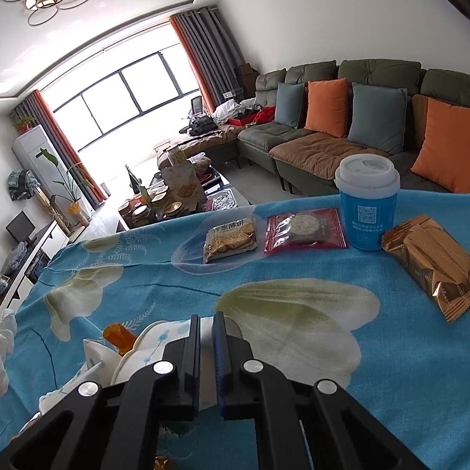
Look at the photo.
| the gold packet seen at 235,237 span | 62 mm |
| depth order the blue cup vs the gold packet seen at 235,237 - farther | The gold packet |
